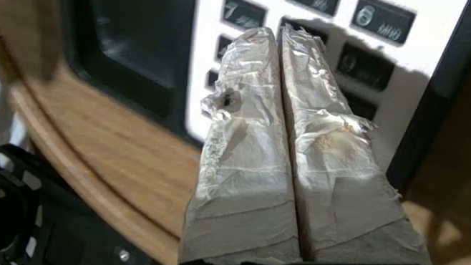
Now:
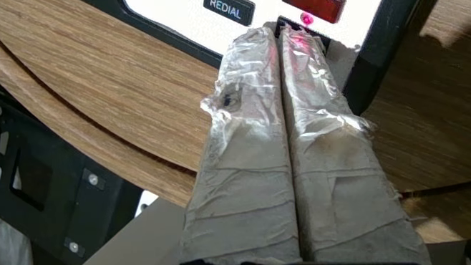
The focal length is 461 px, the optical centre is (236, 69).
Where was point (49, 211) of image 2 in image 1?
out of view
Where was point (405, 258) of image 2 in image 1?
on the gripper
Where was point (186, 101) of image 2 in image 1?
hidden
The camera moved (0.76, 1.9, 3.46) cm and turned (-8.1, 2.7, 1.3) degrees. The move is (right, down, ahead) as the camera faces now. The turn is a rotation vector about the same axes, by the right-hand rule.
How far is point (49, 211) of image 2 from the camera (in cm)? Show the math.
Same point in image 1: out of view, so can't triangulate
Depth by eye ≈ 51.3 cm
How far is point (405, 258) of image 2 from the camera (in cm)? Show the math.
Same point in image 1: it moves with the camera, so can't triangulate
Depth by eye ≈ 7.0 cm
